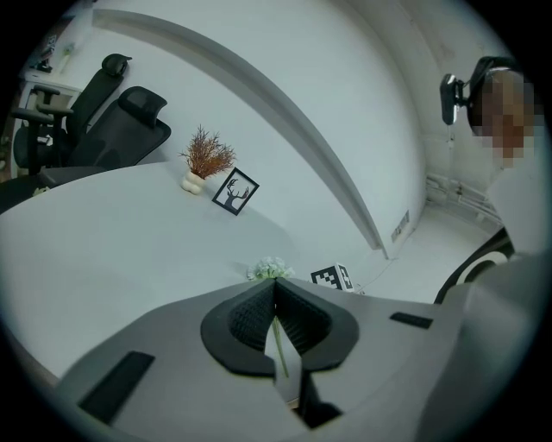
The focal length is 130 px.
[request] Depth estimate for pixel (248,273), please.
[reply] About 351 mm.
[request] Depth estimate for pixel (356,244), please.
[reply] About 1647 mm.
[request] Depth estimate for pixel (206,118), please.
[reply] About 649 mm.
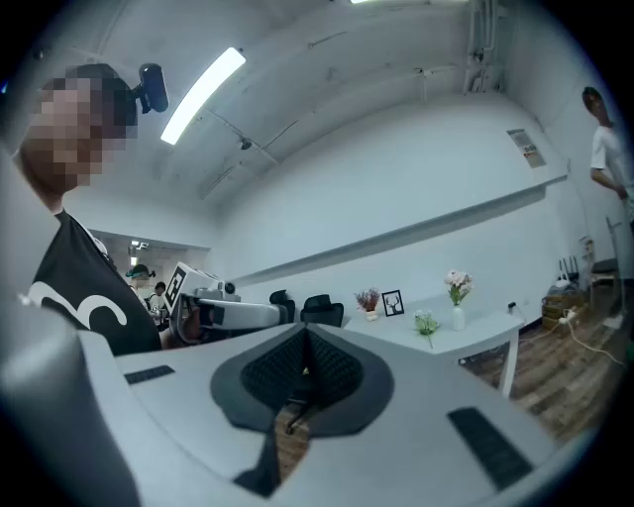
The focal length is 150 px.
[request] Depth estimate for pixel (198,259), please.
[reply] About 2700 mm.
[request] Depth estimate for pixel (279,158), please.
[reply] About 2021 mm.
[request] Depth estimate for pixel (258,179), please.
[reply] About 2287 mm.
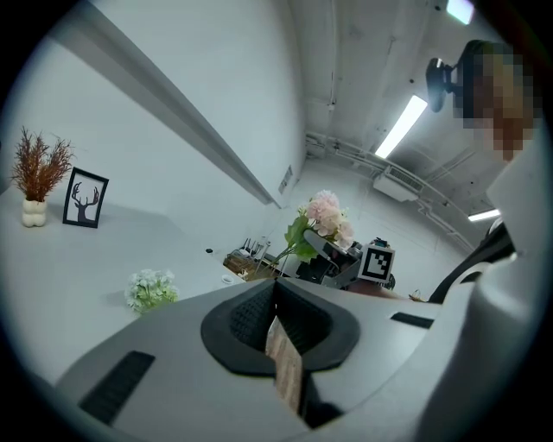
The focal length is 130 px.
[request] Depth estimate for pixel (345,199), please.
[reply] About 2802 mm.
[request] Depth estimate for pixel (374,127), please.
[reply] About 1576 mm.
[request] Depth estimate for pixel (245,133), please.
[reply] About 1011 mm.
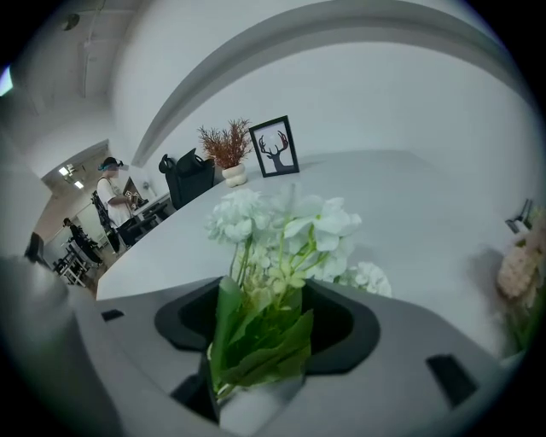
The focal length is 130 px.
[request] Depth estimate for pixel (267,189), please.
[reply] About 396 mm.
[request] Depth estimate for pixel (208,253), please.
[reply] About 213 mm.
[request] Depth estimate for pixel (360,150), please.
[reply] About 525 mm.
